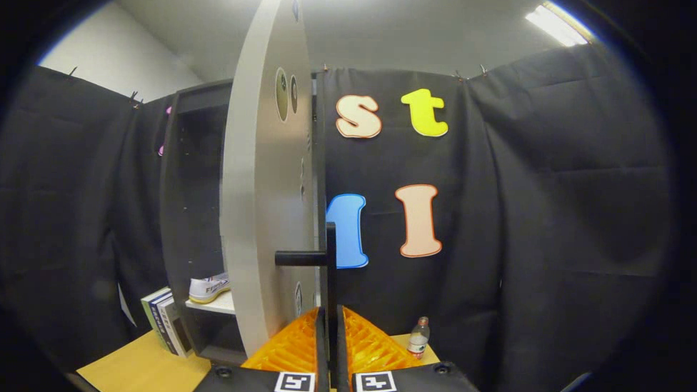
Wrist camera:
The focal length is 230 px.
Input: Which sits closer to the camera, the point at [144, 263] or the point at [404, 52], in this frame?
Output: The point at [144, 263].
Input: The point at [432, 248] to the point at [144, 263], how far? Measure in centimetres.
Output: 113 cm.
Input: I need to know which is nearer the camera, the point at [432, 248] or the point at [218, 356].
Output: The point at [218, 356].
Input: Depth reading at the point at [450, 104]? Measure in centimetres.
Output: 77 cm.
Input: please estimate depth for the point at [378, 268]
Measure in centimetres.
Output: 70 cm.
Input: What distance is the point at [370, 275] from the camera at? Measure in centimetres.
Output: 69 cm.
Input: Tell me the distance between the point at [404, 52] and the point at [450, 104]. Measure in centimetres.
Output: 102 cm.
